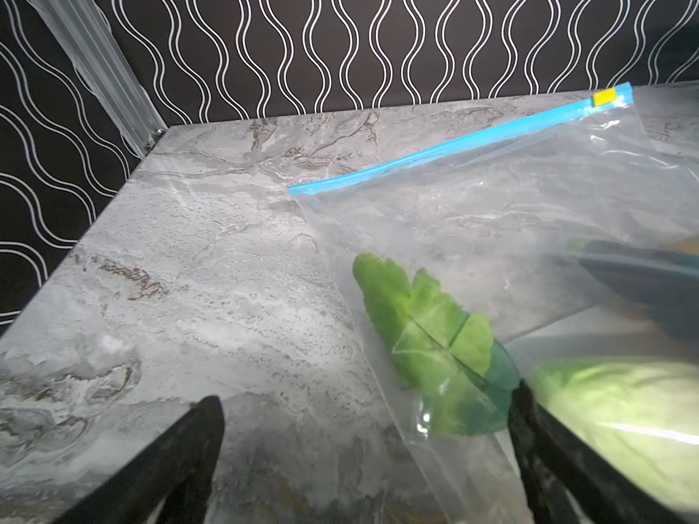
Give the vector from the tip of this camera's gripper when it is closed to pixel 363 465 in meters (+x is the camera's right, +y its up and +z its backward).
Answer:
(0.002, -0.043, -0.045)

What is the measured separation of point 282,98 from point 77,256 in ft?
0.94

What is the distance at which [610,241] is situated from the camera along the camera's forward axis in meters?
0.20

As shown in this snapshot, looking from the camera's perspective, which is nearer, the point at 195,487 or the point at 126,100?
the point at 195,487

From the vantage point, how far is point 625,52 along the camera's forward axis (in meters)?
0.35

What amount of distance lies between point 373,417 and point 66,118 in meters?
0.43

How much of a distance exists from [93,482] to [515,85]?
1.741ft

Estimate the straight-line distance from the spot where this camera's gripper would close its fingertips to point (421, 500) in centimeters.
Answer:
6.7

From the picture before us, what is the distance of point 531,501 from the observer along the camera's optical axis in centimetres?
8.4

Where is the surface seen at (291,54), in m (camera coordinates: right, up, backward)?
(-0.073, 0.247, -0.364)

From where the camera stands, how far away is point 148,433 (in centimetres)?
16.3

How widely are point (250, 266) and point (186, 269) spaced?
0.160ft

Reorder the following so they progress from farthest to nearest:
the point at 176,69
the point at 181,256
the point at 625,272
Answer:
the point at 176,69, the point at 181,256, the point at 625,272

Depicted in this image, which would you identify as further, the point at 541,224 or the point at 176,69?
the point at 176,69

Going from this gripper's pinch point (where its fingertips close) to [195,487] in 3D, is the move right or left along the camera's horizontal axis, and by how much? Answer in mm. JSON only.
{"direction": "left", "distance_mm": 48}

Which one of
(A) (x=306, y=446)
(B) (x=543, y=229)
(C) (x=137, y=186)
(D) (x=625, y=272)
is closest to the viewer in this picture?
(A) (x=306, y=446)

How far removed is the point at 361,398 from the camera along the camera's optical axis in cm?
15.9

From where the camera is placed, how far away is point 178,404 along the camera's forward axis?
17.0 cm

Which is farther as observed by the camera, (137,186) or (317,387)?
(137,186)

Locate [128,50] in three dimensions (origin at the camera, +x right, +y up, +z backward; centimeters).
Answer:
(-27.1, 24.3, -36.4)

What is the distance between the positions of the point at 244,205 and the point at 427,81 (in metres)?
0.29

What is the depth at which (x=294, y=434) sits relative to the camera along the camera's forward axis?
0.15 m

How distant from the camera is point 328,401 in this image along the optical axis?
0.16 m

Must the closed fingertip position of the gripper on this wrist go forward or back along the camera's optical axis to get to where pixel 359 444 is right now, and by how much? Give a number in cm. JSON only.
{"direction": "forward", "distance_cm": 5.0}

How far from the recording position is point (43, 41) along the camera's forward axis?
311 mm

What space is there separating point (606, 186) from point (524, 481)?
0.25 m

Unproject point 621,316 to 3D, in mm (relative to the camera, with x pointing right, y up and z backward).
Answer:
(163, -31, -167)
